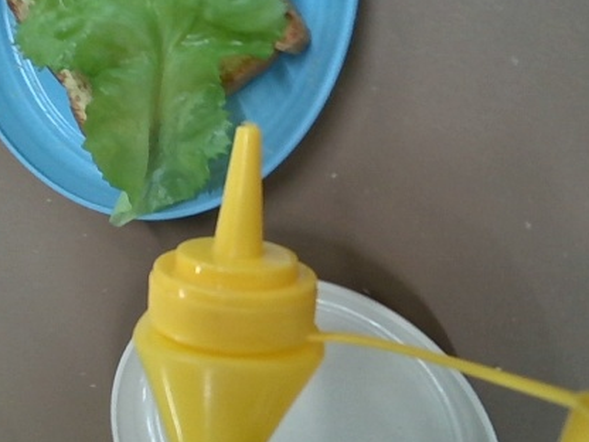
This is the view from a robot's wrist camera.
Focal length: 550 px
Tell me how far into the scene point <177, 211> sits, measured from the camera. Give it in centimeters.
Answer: That's 25.3 centimeters.
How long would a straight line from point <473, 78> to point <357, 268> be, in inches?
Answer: Somewhere around 3.7 inches.
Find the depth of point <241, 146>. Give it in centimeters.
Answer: Depth: 12.5 centimeters.
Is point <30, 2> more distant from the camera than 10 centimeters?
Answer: yep
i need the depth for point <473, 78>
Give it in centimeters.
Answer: Somewhere near 22.8 centimeters.
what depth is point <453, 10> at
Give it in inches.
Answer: Somewhere near 8.9 inches.
